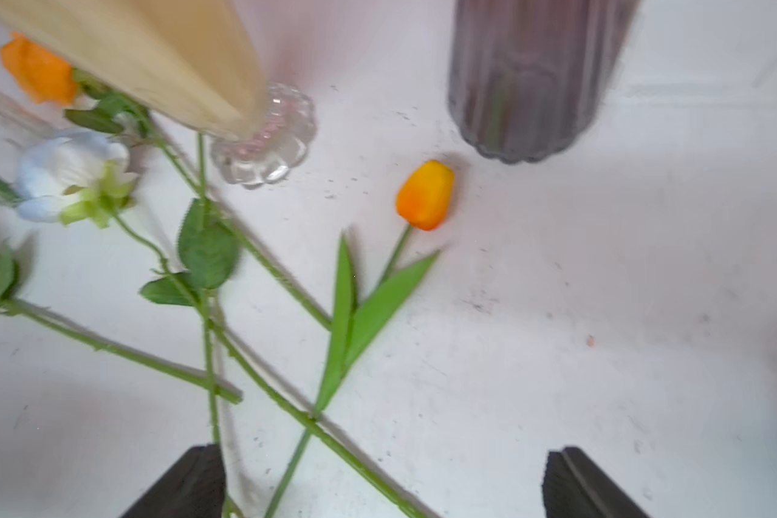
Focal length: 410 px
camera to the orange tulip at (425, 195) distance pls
10.7 inches
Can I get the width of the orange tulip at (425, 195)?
1.3 inches
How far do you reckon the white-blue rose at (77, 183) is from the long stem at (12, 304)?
5.0 inches
